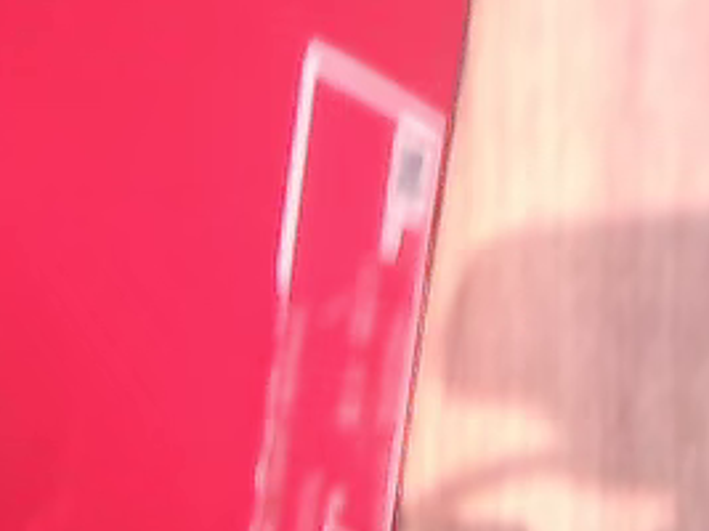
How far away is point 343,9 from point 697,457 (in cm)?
7.6

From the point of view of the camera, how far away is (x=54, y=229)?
112 mm

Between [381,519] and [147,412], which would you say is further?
[381,519]

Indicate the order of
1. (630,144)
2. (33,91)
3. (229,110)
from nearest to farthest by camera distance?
(33,91) < (229,110) < (630,144)

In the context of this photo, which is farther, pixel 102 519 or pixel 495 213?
pixel 495 213

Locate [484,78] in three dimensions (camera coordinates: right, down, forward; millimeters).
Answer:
(19, -28, 192)

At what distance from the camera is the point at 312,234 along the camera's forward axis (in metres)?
0.154

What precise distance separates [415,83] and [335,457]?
5.4 cm

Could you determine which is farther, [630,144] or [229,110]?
[630,144]

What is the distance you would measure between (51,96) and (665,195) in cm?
9.6

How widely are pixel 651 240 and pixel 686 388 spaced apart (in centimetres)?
2.1

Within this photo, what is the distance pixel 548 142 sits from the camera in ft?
0.607

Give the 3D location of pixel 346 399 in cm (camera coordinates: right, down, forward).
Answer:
(-0.1, 1.9, 16.7)

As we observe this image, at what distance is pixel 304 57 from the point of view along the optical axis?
0.149 metres

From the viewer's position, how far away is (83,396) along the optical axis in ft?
0.384

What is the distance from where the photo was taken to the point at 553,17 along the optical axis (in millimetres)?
188

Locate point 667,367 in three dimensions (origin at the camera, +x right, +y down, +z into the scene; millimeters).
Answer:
(43, 14, 171)

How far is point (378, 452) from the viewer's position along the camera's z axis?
7.00 inches

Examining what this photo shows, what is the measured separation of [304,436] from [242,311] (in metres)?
0.024

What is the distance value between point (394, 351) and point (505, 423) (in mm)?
20

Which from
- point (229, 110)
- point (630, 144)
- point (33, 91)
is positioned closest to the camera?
point (33, 91)

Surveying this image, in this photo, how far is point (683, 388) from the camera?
0.170 m

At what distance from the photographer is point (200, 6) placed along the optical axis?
12.9 centimetres
